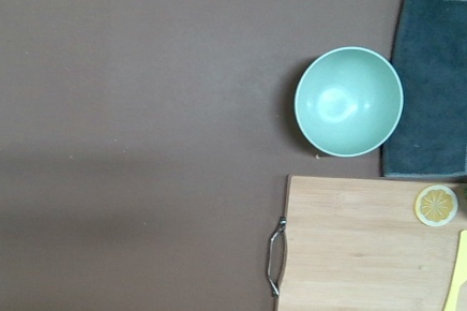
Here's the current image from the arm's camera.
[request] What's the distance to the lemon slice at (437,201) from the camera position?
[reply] 56.5cm
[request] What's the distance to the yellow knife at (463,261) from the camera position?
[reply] 57.9cm
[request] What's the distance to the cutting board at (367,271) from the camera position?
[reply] 58.1cm
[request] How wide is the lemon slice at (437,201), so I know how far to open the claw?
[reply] 5.9cm
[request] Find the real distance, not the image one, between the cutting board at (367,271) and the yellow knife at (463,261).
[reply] 13.5cm
